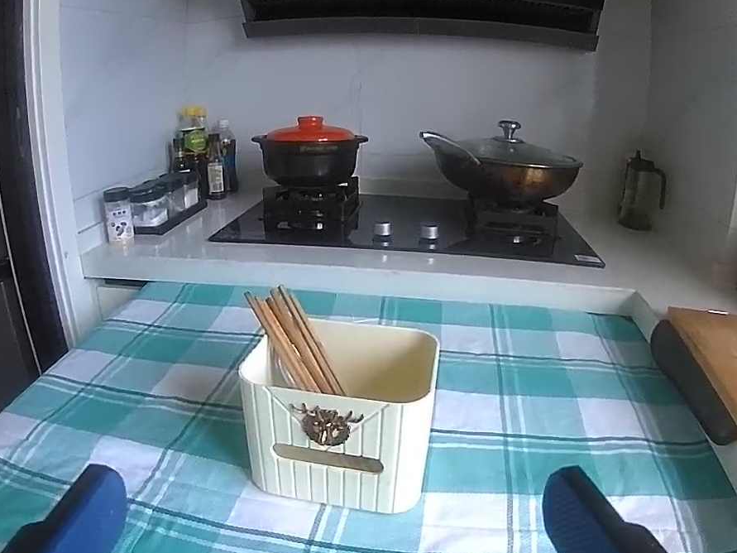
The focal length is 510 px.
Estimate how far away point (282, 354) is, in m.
0.474
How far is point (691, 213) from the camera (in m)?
0.883
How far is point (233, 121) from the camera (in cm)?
132.6
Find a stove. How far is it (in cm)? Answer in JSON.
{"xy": [342, 217], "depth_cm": 104.4}
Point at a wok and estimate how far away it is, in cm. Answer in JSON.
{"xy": [504, 168], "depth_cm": 87.4}
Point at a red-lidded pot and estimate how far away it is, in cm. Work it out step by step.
Location: (310, 153)
Opposite edges: (263, 154), (357, 149)
Apparent size = √((357 − 263)² + (154 − 149)²) = 94 px
Actual size ≈ 20.0 cm
Distance = focal length × actual size / apparent size = 510 × 20.0 / 94 = 108.5 cm
